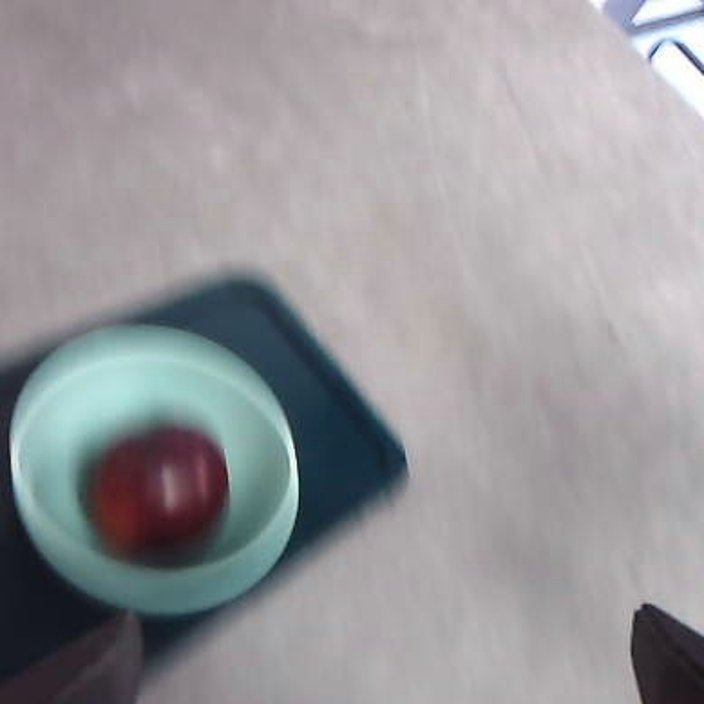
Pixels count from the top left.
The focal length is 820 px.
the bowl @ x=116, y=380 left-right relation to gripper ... left
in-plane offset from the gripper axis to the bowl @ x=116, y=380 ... 5.2 inches left / 1.7 inches down
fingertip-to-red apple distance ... 10.1 inches
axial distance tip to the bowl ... 10.7 inches
